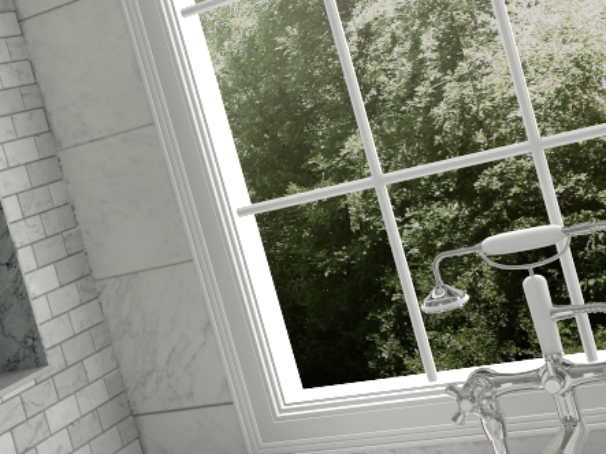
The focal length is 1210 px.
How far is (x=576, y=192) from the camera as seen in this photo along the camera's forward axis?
7866mm

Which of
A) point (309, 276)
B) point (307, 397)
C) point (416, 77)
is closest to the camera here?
point (307, 397)

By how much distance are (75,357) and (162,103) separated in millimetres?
701

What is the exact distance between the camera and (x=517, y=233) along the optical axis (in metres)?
2.57

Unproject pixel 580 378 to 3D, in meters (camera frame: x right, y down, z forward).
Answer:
(0.57, 0.31, 2.57)

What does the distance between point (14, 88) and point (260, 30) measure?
18.1 ft

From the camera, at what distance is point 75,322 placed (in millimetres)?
3159

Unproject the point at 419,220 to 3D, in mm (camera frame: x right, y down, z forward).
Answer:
(783, -44, 8354)

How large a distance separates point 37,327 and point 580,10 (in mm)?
5399

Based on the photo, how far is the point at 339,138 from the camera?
27.7 ft

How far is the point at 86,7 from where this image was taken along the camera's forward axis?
10.1 ft

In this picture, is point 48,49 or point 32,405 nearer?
point 32,405

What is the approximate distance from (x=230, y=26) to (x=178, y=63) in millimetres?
5719

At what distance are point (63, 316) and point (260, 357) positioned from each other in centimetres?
52

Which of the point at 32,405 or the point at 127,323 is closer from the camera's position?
the point at 32,405

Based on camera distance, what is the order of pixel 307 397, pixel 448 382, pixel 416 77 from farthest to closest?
pixel 416 77, pixel 307 397, pixel 448 382

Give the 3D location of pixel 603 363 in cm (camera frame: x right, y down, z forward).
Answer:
(61, 28, 256)

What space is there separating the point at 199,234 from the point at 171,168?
0.18 m

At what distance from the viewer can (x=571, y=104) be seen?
7.76 metres

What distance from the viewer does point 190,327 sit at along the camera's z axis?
10.4 feet

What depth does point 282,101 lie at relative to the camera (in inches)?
338

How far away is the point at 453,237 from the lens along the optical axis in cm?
828
